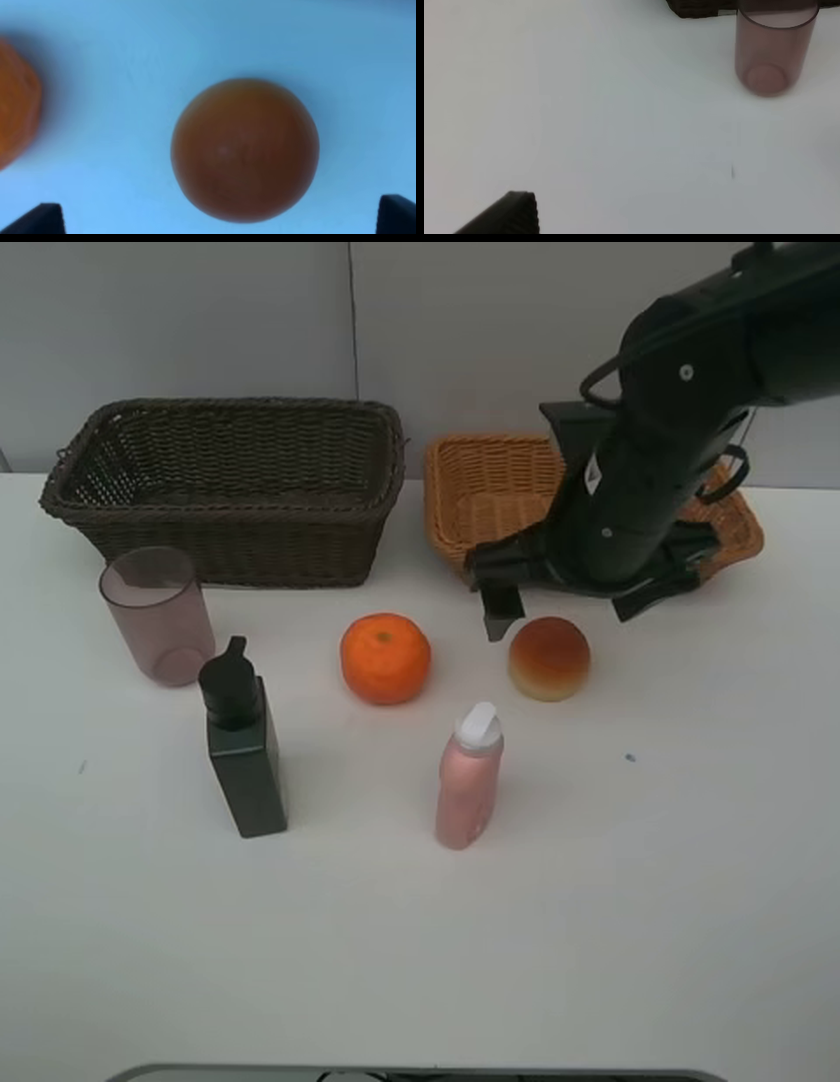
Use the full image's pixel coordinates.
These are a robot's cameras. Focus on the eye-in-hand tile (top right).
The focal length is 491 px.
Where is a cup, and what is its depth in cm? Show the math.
Location: (775, 37)
Edge pixels: (736, 26), (808, 46)
Apparent span = sqrt((808 - 736)^2 + (46 - 26)^2) = 75 px
Physical span: about 6.4 cm
Distance = focal length * physical span / apparent span = 491 * 6.4 / 75 = 41.9 cm
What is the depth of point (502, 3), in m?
0.585
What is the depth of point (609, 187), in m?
0.422
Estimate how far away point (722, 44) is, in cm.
53.0
